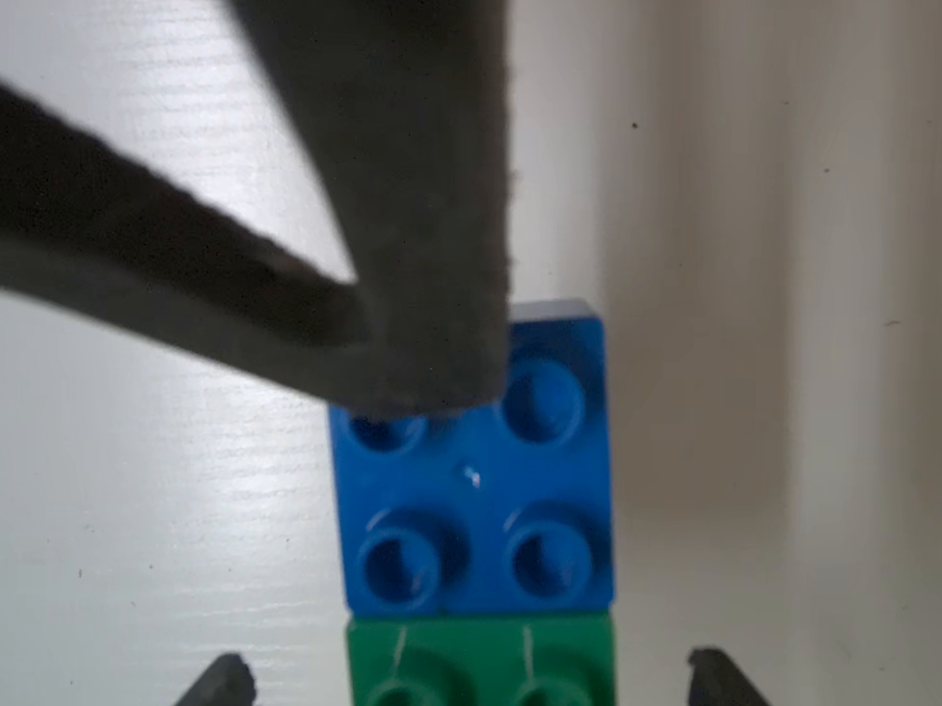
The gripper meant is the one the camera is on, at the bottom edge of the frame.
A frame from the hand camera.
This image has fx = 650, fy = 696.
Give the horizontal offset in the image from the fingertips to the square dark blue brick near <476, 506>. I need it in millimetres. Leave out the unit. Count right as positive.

2

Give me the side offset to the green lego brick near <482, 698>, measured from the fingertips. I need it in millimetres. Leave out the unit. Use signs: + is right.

3

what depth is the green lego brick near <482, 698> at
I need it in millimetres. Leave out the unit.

83

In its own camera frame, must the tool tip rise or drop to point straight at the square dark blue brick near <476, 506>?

up

